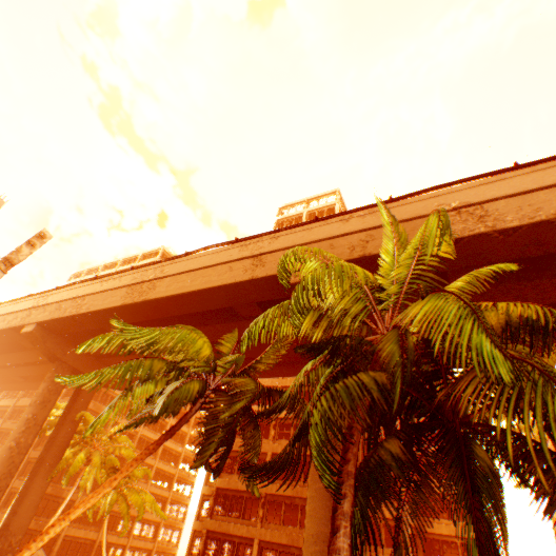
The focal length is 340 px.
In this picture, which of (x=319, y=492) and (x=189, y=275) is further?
(x=189, y=275)

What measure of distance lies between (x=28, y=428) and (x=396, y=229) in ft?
98.8

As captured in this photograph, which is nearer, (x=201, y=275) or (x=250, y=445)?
(x=250, y=445)

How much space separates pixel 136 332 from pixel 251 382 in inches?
130

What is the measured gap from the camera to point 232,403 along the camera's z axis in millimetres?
9350

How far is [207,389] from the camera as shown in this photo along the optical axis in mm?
10698

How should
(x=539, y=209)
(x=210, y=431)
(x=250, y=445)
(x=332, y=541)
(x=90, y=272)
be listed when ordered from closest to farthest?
(x=332, y=541)
(x=210, y=431)
(x=250, y=445)
(x=539, y=209)
(x=90, y=272)

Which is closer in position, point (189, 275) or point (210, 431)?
point (210, 431)

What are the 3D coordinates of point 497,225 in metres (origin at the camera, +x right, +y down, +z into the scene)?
(8.68, -2.08, 13.59)

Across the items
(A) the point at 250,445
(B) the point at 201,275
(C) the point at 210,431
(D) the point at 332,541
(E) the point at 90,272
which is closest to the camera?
(D) the point at 332,541

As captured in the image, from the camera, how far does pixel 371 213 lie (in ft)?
55.3

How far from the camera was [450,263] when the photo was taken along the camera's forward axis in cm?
1525

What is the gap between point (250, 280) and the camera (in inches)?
720

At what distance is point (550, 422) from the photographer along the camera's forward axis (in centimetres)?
371

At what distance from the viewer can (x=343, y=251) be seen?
53.6ft

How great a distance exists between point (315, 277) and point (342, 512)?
3652mm

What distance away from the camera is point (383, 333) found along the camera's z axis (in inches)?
309

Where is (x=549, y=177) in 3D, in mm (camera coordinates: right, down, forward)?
(10696, -3992, 13589)

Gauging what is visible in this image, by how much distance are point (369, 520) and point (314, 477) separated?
975cm

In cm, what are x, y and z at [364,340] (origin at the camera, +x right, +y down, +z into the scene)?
(207, 149, 815)

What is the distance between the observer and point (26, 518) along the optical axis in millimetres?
23995

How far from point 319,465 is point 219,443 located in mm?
4394

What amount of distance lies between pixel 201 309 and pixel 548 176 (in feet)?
60.1
